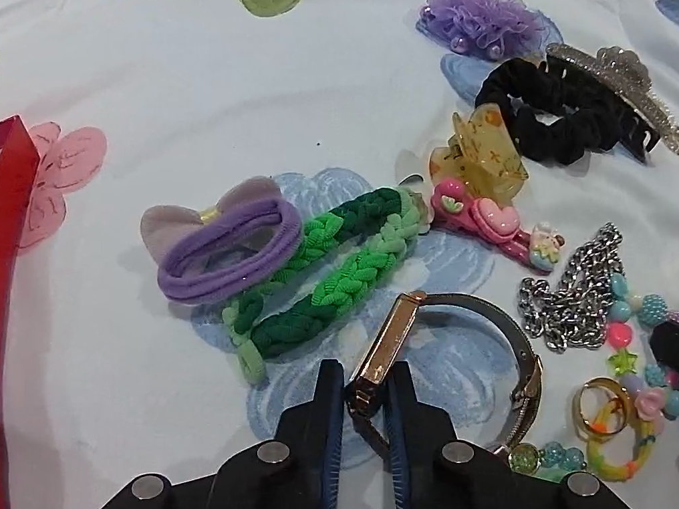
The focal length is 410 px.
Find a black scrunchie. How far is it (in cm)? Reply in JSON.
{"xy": [595, 120], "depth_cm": 17.1}
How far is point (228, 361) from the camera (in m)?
0.120
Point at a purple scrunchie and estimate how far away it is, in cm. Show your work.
Position in the image: (212, 286)
Endpoints: (159, 288), (301, 217)
Apparent size = √((301 - 159)² + (288 - 217)²) = 159 px
Real size ≈ 4.9 cm
Distance = focal length · real size / apparent size = 410 · 4.9 / 159 = 12.6 cm
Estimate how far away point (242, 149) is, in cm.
15.9
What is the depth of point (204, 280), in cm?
11.6
